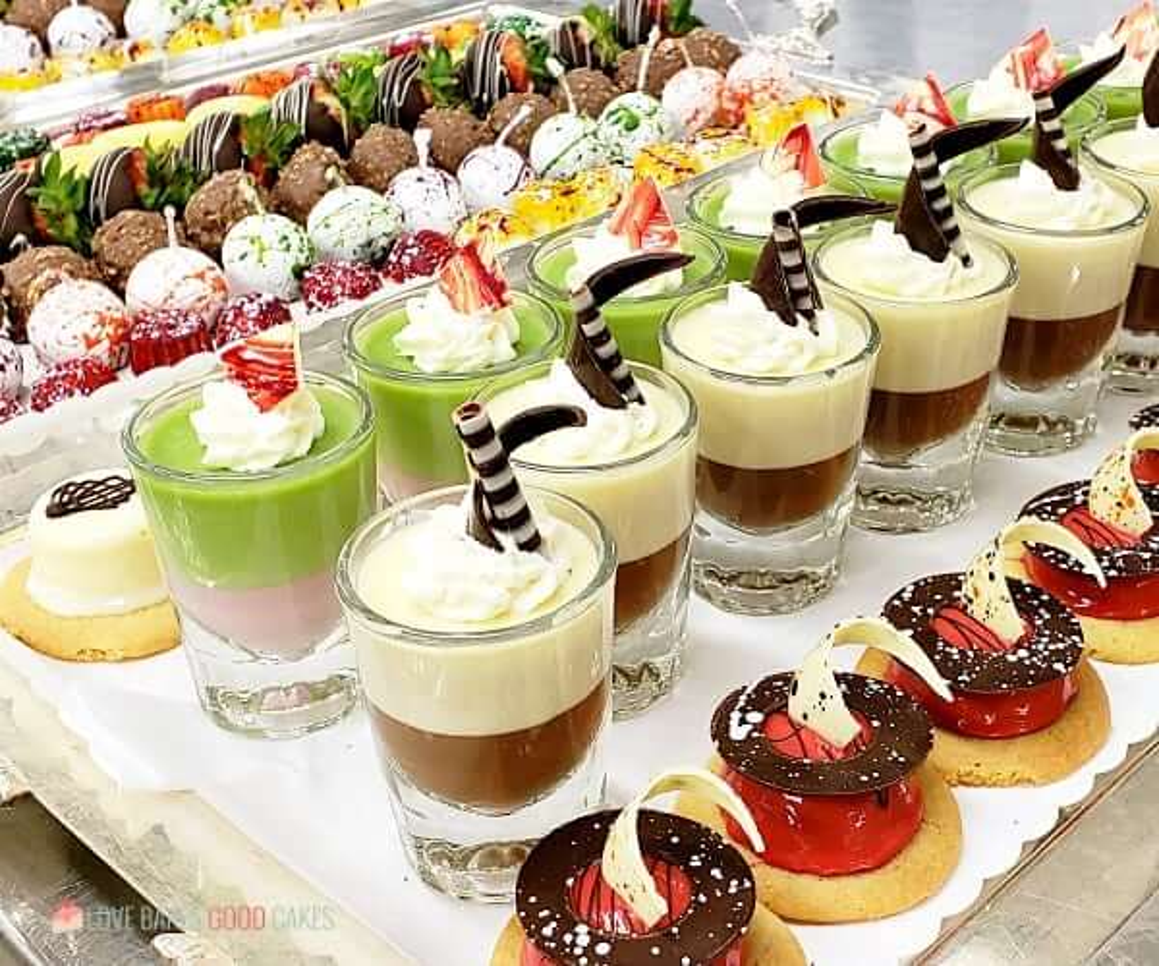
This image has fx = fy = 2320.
How long is the layered dessert in glass at (259, 530), measured along its longest visible side?
A. 13.4 cm
B. 22.3 cm
C. 8.1 cm
C.
how wide the shot glass dessert at (481, 665) is?
A. 15.3 cm
B. 4.6 cm
C. 8.3 cm
B.
Is the striped chocolate stick at (493, 485) more than 2 cm wide, edge to edge?
A. No
B. Yes
A.
How far does the camera sit from the layered dessert in glass at (259, 530)?
A. 46.5 cm
B. 23.8 cm
A.
